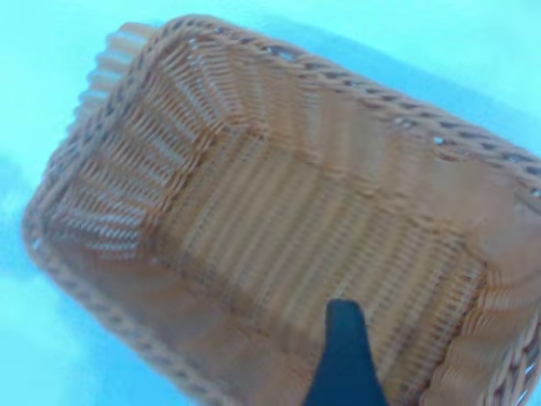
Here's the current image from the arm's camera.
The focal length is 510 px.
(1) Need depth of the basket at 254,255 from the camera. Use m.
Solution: 0.369 metres.
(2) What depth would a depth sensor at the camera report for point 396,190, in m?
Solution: 0.339 metres.
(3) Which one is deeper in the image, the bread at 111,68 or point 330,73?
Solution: The bread at 111,68.
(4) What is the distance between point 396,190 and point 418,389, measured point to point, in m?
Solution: 0.124 metres.
